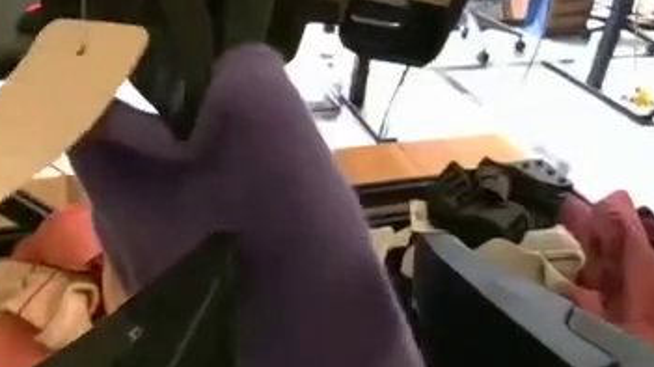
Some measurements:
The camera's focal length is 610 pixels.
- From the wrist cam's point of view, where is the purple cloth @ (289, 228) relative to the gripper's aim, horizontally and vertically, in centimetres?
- Left 0.9 cm; up 0.5 cm
